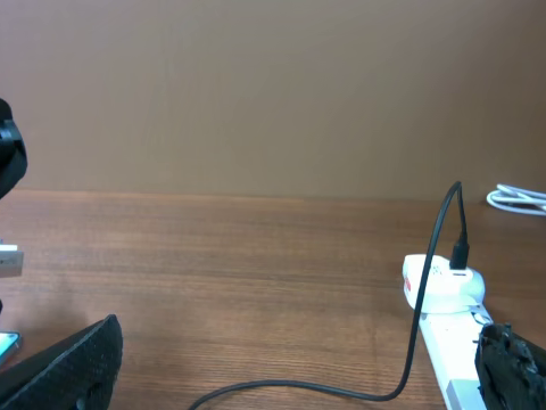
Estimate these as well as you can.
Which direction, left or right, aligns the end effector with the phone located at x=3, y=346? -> left
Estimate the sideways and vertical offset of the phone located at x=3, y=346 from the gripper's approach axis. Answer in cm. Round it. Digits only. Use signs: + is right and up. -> -26, -17
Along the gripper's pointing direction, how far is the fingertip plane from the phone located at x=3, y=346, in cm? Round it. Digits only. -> 16
